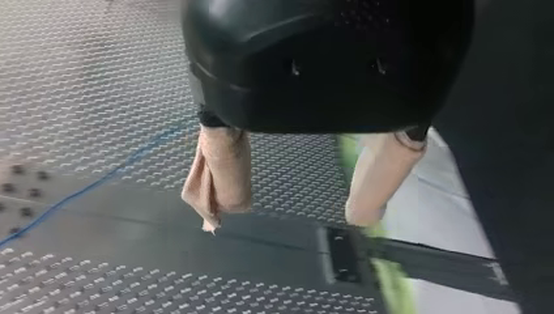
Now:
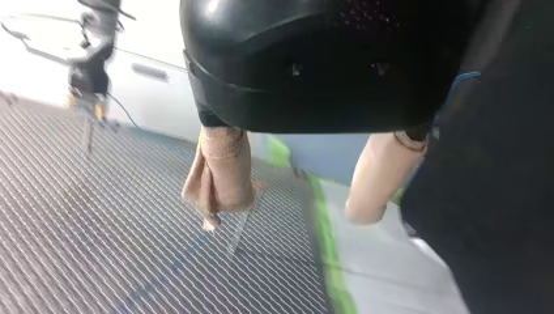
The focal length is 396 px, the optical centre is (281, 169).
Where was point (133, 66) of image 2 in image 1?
out of view
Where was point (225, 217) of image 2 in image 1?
hidden
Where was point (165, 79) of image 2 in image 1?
out of view
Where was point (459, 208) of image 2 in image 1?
[469, 94]
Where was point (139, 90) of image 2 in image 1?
out of view
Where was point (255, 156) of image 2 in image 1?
hidden
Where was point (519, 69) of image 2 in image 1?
out of view
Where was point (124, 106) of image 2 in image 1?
out of view
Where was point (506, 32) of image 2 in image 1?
out of view
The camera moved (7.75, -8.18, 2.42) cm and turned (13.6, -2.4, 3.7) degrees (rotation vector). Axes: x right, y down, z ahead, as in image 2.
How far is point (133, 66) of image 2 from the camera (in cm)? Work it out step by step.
Match in image 1: out of view, so can't triangulate
Depth by eye ≈ 128.6 cm
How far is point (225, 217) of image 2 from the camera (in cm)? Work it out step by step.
Match in image 1: hidden, so can't triangulate
Depth by eye ≈ 87.0 cm
